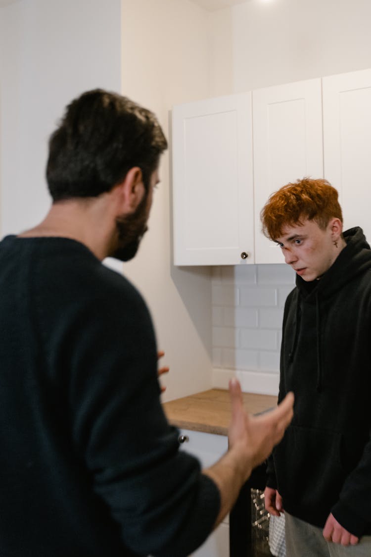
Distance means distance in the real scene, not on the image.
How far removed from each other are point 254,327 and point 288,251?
1228 millimetres

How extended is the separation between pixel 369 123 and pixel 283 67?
0.79 metres

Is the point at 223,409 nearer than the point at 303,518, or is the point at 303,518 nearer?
the point at 303,518

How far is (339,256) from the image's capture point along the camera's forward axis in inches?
63.5

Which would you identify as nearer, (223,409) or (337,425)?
(337,425)

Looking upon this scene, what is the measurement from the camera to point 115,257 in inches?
39.7

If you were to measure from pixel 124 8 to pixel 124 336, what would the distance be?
82.9 inches

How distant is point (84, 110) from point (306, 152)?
61.4 inches

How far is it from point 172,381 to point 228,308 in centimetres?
50

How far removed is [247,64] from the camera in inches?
114

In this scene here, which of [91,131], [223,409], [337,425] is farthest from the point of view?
[223,409]

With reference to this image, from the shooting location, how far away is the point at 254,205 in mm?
2475

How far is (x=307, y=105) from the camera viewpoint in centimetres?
233

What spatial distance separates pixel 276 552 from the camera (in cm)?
209

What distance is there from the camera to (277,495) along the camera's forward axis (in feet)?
5.73

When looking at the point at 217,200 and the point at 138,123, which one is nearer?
the point at 138,123

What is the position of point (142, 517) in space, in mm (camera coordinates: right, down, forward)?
(-59, 323, 771)

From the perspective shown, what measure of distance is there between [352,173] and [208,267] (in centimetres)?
100

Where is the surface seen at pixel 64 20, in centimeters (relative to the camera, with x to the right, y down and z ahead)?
(-57, -120, 265)

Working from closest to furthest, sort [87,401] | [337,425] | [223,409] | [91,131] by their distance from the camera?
[87,401] → [91,131] → [337,425] → [223,409]

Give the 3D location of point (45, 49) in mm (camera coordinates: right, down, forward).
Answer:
(-668, -1090, 2711)

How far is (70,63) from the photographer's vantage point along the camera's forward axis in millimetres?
2623

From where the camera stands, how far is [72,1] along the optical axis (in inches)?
103
